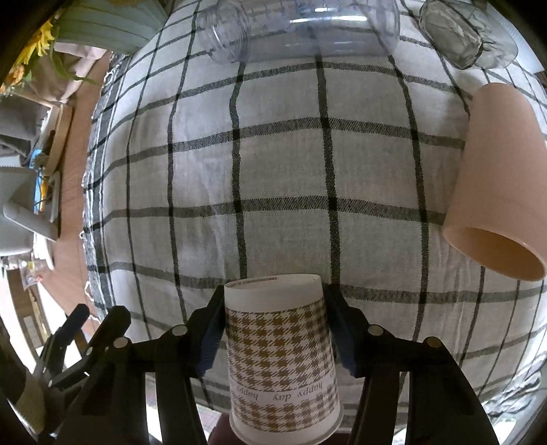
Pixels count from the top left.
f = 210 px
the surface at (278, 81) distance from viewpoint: 0.121 metres
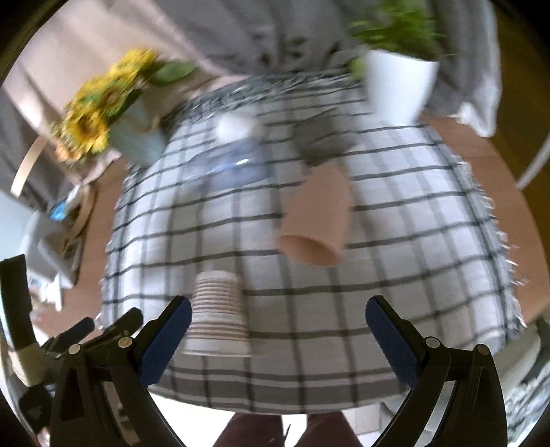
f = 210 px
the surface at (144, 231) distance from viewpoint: 0.334 metres
